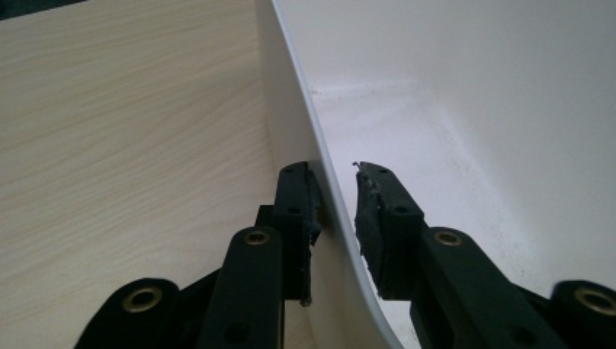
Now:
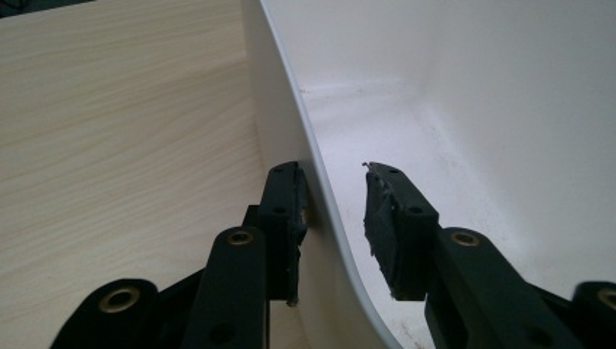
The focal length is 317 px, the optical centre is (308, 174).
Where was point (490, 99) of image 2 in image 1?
[480, 79]
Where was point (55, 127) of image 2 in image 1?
[54, 129]
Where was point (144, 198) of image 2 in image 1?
[149, 193]
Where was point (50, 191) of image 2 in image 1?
[54, 191]
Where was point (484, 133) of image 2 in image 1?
[476, 111]
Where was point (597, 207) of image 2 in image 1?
[586, 174]
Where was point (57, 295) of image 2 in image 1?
[71, 291]
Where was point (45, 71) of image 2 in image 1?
[38, 75]
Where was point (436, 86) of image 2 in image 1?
[427, 70]
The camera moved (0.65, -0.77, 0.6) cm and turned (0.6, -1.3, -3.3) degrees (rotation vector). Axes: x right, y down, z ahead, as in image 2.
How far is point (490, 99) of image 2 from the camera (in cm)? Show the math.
In image 1: (480, 79)
Lens distortion: small
Without the rotation = (480, 79) rotated by (-0.6, 1.3, 3.3) degrees = (494, 92)
Disparity in y = 92 − 99 = -7 px, too small to triangulate
Depth by eye ≈ 24.6 cm
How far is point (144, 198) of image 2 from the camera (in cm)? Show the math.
In image 1: (149, 193)
Lens distortion: small
Without the rotation = (149, 193) rotated by (-0.6, 1.3, 3.3) degrees = (157, 187)
Disparity in x = 157 − 144 = 13 px
Pixels from centre = 157 − 308 = -151 px
Depth = (focal length × move right − pixels from centre × move ahead) / disparity = (317 × 0.65 − (-151) × 0.6) / 13 = (206.05 − (-90.6)) / 13 = 296.65 / 13 = 22.8 cm
